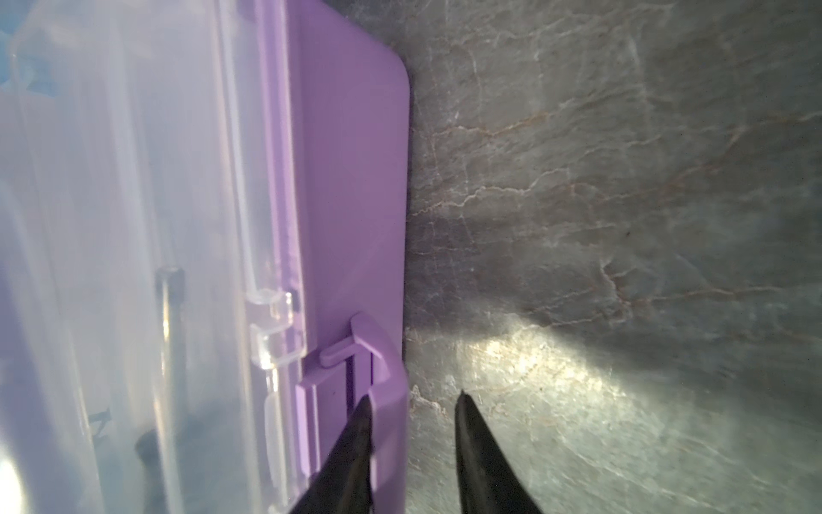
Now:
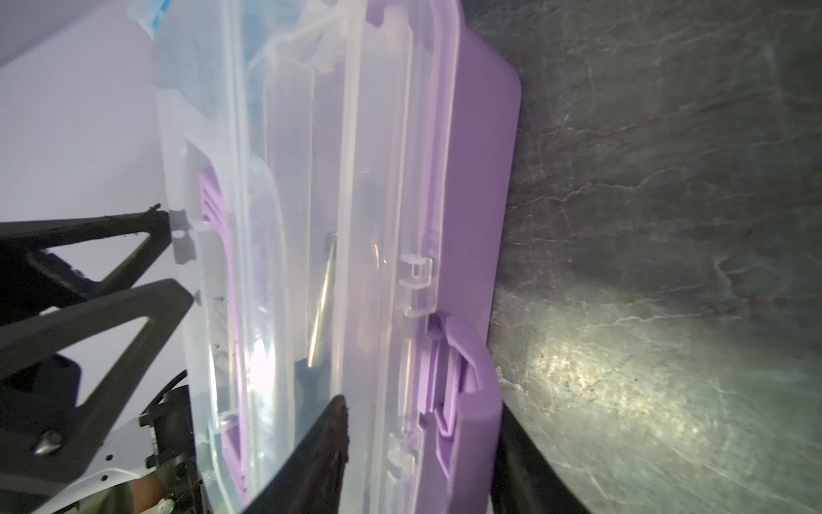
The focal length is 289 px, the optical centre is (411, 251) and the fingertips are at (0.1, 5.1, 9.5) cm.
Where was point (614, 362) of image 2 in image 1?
[520, 373]
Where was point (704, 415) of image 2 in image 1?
[601, 419]
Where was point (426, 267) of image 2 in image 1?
[282, 304]
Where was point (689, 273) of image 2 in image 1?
[579, 277]
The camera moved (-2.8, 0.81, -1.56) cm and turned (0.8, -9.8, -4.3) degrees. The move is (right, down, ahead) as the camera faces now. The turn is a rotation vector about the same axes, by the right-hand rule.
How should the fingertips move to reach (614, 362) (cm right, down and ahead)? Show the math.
In image 1: (520, 373)
Lens distortion: small
Corrected for the turn = (520, 373) rotated by (-0.8, 9.8, 4.3) degrees = (571, 399)
Parallax in x = 571 - 614 = -43 px
Pixels from centre = 571 - 411 = 160 px
Depth = (focal length * move right - pixels from centre * move ahead) / parallax = (289 * (-2.8) - 160 * (-1.56)) / (-43) = (-809.2 - (-249.6)) / (-43) = -559.6 / (-43) = 13.0 cm
Right of the camera: about 9.1 cm
Down from the camera: about 4.7 cm
Offset = (right, down, depth) - fingertips = (9.1, 4.7, 13.0) - (0.1, 5.1, 9.5) = (9.0, -0.4, 3.5) cm
Between the fingers? no
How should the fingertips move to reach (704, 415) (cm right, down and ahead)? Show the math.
In image 1: (601, 419)
Lens distortion: small
Corrected for the turn = (601, 419) rotated by (-0.8, 9.8, 4.3) degrees = (668, 467)
Parallax in y = 467 - 415 = 52 px
Pixels from centre = 467 - 251 = 216 px
Depth = (focal length * move down - pixels from centre * move ahead) / parallax = (289 * 0.81 - 216 * (-1.56)) / 52 = (234.09 - (-336.96)) / 52 = 571.05 / 52 = 11.0 cm
Right of the camera: about 11.2 cm
Down from the camera: about 5.9 cm
Offset = (right, down, depth) - fingertips = (11.2, 5.9, 11.0) - (0.1, 5.1, 9.5) = (11.1, 0.8, 1.5) cm
Between the fingers? no
